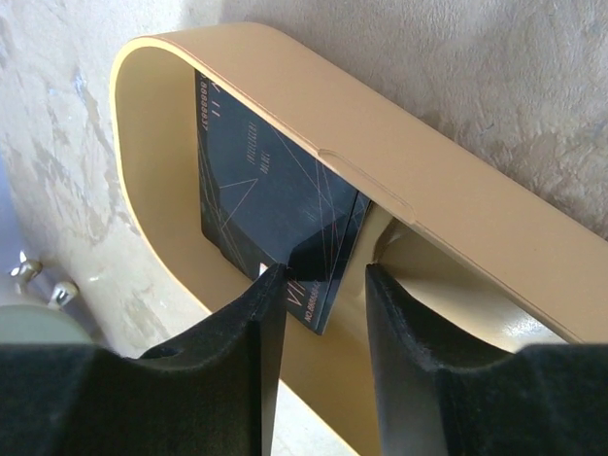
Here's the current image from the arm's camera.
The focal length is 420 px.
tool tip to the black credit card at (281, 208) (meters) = 0.029
